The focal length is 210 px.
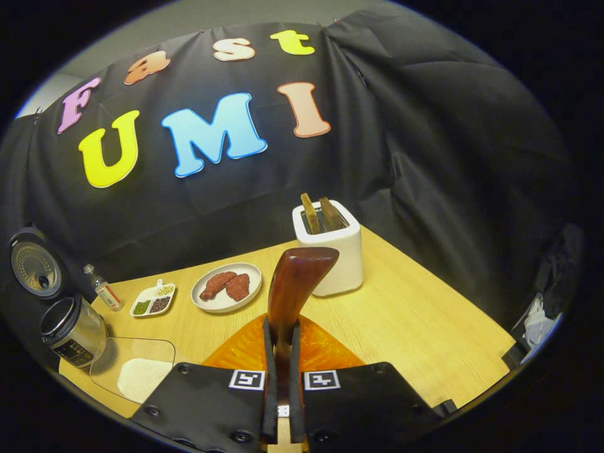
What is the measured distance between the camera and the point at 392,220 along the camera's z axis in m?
0.88

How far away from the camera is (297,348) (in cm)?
8.9

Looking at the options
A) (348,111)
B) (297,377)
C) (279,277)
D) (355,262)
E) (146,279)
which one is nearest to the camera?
(297,377)

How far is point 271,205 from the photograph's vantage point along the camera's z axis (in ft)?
2.68

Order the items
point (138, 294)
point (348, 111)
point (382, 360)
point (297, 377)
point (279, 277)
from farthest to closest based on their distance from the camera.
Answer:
point (348, 111), point (138, 294), point (382, 360), point (279, 277), point (297, 377)

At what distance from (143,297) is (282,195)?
69.9 centimetres

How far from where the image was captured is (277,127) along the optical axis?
73.5 centimetres

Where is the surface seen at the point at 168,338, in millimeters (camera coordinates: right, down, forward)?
(-308, 301, 329)

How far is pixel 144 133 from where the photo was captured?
0.54 metres

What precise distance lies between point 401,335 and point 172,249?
2.772 ft

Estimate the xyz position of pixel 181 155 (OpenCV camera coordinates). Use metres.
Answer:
(-0.454, -0.315, 0.634)

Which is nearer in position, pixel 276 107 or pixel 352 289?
pixel 352 289

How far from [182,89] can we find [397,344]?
1.13 m

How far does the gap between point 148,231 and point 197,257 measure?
249 millimetres

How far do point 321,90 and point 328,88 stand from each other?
4.2 cm

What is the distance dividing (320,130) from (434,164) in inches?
19.96

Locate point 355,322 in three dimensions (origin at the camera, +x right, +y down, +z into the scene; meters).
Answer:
(0.104, 0.201, 0.331)

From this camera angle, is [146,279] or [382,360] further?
[146,279]

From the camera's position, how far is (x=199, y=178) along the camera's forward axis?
2.252 ft

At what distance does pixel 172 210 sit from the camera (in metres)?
0.68

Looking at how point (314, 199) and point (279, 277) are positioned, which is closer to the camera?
point (279, 277)

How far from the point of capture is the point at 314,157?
827 mm

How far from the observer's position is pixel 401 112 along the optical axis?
2.100 feet
